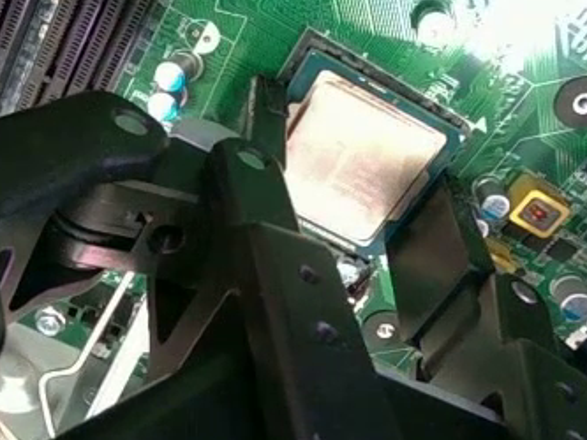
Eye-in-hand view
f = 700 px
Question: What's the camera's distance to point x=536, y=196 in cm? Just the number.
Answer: 15.3

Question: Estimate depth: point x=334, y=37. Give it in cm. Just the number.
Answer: 14.3

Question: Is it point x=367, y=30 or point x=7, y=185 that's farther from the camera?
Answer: point x=367, y=30

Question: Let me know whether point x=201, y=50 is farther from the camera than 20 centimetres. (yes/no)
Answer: No.

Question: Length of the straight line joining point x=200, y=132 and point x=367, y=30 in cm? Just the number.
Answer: 4.2

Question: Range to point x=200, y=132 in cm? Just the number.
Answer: 12.6

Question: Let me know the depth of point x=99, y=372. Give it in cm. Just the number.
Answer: 17.8

